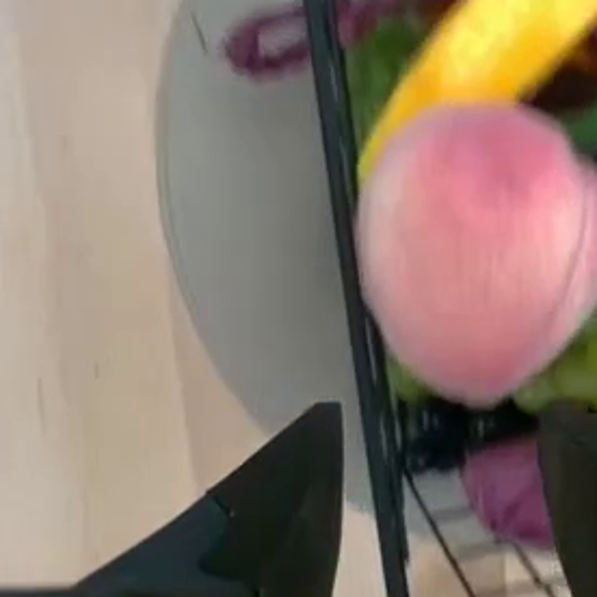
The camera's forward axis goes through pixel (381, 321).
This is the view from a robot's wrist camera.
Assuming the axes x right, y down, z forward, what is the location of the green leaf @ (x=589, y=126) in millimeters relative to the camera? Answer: (56, -52, 188)
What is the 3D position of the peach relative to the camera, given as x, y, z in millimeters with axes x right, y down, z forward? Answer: (24, -25, 166)
